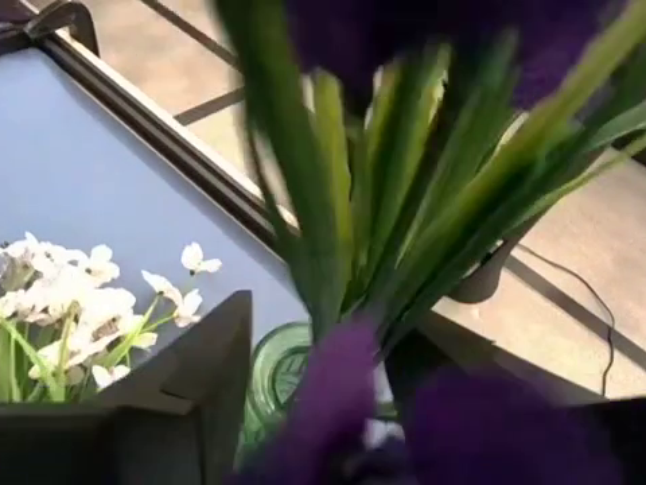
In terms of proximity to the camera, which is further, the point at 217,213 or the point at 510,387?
the point at 217,213

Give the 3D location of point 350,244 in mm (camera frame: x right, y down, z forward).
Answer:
(5, 0, 88)

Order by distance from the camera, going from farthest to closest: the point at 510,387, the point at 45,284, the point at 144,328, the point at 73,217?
the point at 73,217 → the point at 144,328 → the point at 45,284 → the point at 510,387

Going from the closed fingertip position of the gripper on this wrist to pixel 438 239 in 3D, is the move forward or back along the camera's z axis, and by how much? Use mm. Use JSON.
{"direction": "back", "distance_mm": 24}

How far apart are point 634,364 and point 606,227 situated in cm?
61.0

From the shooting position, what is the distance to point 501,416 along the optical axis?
0.060 metres

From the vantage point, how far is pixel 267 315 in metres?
0.320

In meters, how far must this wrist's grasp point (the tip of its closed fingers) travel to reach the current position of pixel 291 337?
0.068

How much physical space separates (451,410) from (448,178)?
41mm

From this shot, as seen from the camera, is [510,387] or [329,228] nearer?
[510,387]

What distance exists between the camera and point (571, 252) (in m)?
1.717

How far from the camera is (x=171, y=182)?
0.373 m

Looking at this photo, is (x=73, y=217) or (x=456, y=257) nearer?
(x=456, y=257)

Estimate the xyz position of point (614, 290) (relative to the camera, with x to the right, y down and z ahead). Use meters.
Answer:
(1.033, 0.170, 1.642)

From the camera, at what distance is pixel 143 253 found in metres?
0.326

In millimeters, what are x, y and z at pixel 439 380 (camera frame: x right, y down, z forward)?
(20, 23, 76)

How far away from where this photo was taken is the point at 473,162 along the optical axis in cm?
8.4

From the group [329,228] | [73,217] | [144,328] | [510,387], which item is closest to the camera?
[510,387]

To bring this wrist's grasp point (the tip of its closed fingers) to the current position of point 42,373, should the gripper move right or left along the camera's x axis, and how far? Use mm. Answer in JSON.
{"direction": "left", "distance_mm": 154}

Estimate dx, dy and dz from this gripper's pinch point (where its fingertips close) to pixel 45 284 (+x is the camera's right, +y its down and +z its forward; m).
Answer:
(-0.165, 0.007, 0.134)

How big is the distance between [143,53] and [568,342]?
6.409 feet

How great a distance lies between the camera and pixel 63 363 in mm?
233

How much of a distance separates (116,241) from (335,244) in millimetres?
290

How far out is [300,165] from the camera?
82mm

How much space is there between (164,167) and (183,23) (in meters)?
1.963

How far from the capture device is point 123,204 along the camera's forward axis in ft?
1.144
